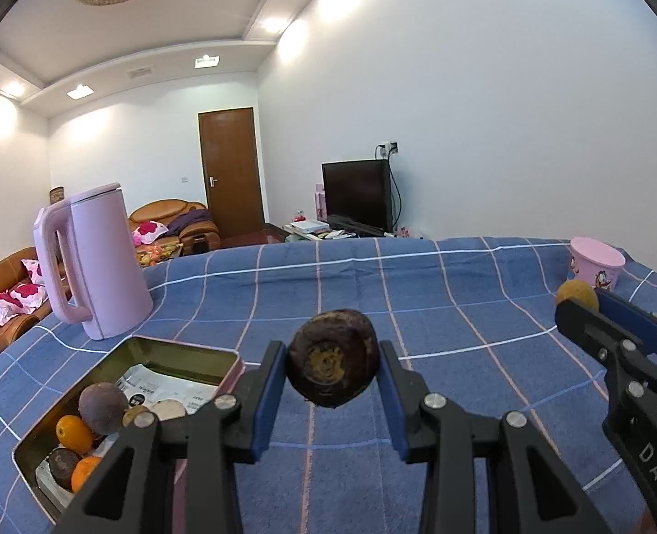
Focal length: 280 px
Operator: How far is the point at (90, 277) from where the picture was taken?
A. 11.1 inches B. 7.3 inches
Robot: A
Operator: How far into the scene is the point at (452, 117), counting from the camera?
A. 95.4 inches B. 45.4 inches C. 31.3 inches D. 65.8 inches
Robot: B
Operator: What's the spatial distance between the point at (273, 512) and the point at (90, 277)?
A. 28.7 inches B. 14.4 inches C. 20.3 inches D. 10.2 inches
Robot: B
